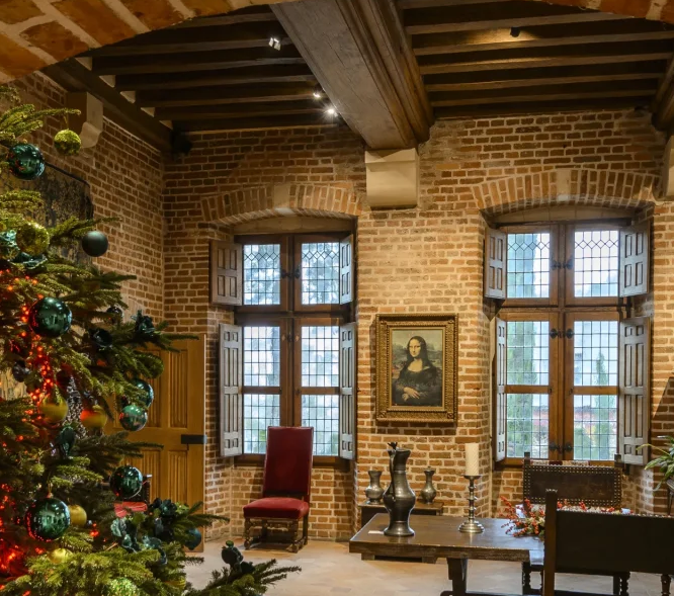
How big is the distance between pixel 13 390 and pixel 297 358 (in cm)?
343

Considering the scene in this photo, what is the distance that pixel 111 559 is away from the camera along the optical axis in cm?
203

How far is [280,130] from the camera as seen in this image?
23.0 ft

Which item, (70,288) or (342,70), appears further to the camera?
(342,70)

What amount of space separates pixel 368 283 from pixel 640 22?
2989 mm

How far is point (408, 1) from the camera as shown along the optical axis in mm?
4483

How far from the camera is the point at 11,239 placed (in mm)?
2193

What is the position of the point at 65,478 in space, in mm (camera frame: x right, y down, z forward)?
(-784, 520, 2216)

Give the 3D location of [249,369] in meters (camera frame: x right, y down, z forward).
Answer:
(-0.87, 0.72, 7.67)

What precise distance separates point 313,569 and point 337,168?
3.40 meters

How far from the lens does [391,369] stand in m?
6.63

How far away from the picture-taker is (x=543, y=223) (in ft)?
23.2

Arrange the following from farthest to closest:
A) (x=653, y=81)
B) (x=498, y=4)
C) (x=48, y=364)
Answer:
(x=653, y=81), (x=498, y=4), (x=48, y=364)

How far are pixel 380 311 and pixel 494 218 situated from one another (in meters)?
1.40

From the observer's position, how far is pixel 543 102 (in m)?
6.31

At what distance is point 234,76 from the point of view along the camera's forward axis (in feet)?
18.8

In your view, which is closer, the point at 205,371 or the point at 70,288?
the point at 70,288

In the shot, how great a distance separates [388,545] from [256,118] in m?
4.12

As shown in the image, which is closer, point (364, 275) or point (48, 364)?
point (48, 364)

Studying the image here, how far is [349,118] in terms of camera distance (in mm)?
5769

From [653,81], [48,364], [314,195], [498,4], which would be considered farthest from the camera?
[314,195]

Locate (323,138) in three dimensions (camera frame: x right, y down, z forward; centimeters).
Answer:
(-12, -141, 690)

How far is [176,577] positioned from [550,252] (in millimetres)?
5537
